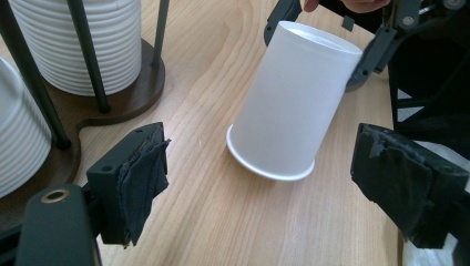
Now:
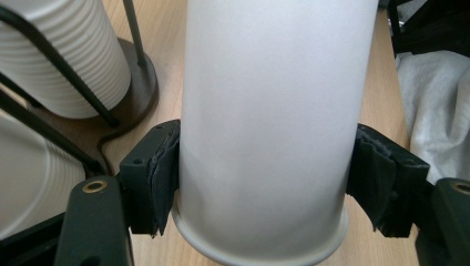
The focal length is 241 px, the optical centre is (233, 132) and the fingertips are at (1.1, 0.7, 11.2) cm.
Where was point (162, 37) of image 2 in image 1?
[182, 52]
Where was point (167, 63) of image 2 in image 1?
[179, 75]
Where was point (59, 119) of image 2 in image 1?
[49, 85]
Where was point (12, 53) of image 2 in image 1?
out of view
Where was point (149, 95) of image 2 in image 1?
[150, 96]
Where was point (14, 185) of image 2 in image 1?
out of view
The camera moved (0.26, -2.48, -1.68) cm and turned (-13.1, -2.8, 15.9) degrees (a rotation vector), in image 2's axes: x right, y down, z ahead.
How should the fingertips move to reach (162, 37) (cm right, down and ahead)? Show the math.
Match in image 1: (182, 52)
Lens distortion: small
Without the rotation = (182, 52) rotated by (13.1, 2.8, -15.9) degrees = (160, 5)
Shift in y = 5 − 37 = -32 px
Pixels from centre = 5 − 132 = -127 px
Depth = (focal length × move down − pixels from centre × move ahead) / shift = (241 × (-2.48) − (-127) × (-1.68)) / (-32) = (-597.68 − 213.36) / (-32) = -811.04 / (-32) = 25.3 cm
Right of the camera ≈ -7.6 cm
Down from the camera ≈ -10.1 cm
From the fingertips = (right, down, depth) − fingertips = (-7.6, -10.1, 25.3) − (1.1, 0.7, 11.2) = (-8.7, -10.8, 14.1) cm
Would the fingertips close on that exact spot? no
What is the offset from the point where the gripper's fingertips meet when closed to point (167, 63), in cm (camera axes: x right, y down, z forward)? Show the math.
Match in image 1: (179, 75)
Lens distortion: small
Without the rotation = (179, 75) rotated by (13.1, 2.8, -15.9) degrees = (165, 31)
Shift in y = 31 − 63 = -32 px
Pixels from centre = 31 − 132 = -101 px
Depth = (focal length × move down − pixels from centre × move ahead) / shift = (241 × (-2.48) − (-101) × (-1.68)) / (-32) = (-597.68 − 169.68) / (-32) = -767.36 / (-32) = 24.0 cm
Right of the camera = (x − centre x) × depth / focal length = (167 − 233) × 24.0 / 241 = -6.6 cm
Down from the camera = (y − centre y) × depth / focal length = (63 − 132) × 24.0 / 241 = -6.9 cm
From the fingertips = (right, down, depth) − fingertips = (-6.6, -6.9, 24.0) − (1.1, 0.7, 11.2) = (-7.7, -7.6, 12.8) cm
Would the fingertips close on that exact spot? no
